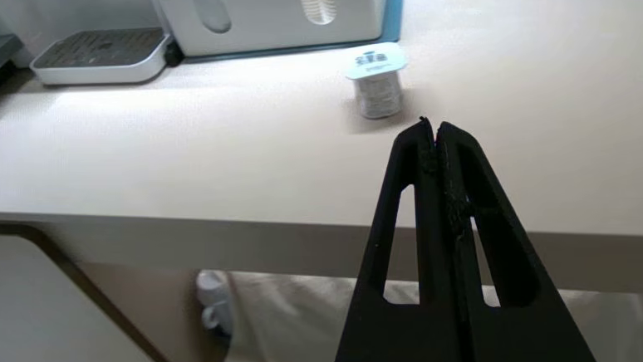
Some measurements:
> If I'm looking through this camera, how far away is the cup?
Around 0.558 m.
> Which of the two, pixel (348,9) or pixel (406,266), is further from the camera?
Pixel (348,9), it's more distant.
